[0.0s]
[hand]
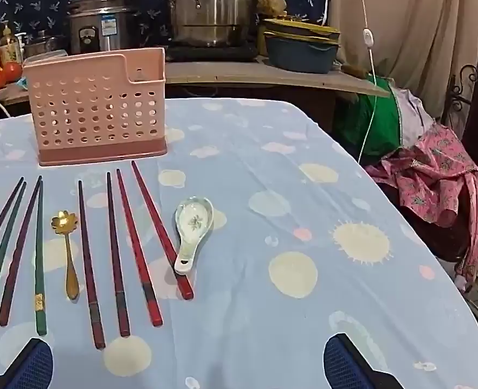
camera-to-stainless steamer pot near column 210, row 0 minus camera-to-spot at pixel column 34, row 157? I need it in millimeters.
446 mm
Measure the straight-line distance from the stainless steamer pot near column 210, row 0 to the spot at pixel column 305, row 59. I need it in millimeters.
327 mm
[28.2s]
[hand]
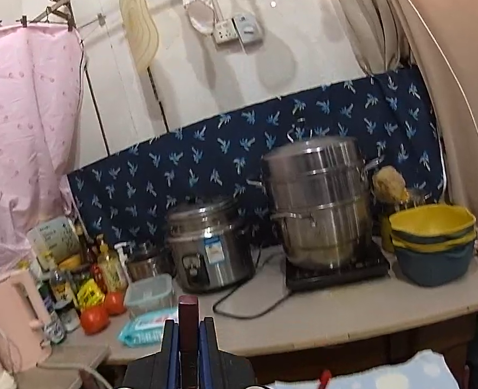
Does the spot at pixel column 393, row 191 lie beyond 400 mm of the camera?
Yes
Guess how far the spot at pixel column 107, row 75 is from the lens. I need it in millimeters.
1314 mm
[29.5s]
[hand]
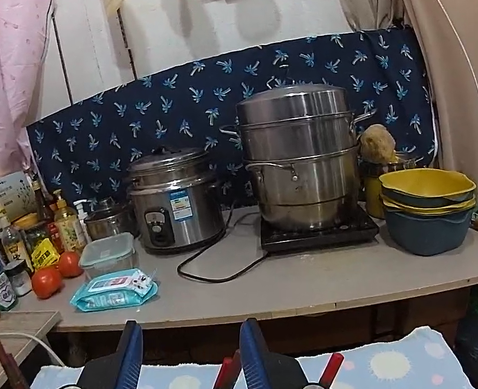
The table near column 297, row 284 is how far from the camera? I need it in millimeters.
629 mm
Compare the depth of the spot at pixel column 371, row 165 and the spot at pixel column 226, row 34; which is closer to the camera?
The spot at pixel column 371, row 165
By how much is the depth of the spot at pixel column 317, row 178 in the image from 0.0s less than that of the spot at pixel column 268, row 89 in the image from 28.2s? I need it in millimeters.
818 mm
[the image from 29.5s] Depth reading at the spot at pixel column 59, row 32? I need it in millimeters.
1113 mm
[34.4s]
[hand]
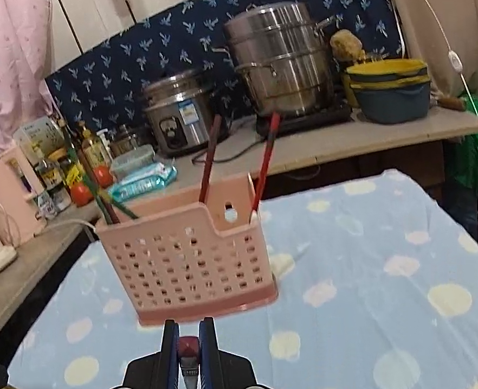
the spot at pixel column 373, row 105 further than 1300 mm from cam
No
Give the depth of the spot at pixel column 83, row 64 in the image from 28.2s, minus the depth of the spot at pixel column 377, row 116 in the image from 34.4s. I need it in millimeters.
486 mm
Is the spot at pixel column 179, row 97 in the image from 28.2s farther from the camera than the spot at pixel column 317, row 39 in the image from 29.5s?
Yes
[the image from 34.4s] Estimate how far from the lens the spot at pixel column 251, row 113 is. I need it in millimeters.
1346 mm
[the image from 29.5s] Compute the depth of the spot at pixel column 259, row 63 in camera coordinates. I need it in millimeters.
1016 mm
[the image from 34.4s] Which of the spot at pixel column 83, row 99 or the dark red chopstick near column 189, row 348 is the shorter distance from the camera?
The dark red chopstick near column 189, row 348
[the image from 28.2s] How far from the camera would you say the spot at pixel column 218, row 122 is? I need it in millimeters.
1171 mm
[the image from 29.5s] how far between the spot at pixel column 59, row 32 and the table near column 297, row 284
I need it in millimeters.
1278 mm
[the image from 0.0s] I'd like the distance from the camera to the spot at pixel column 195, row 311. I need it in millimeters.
240 mm
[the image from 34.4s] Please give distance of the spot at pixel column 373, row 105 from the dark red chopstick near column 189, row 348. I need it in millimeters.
847 mm
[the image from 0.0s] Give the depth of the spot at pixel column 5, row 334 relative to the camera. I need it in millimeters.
195 mm
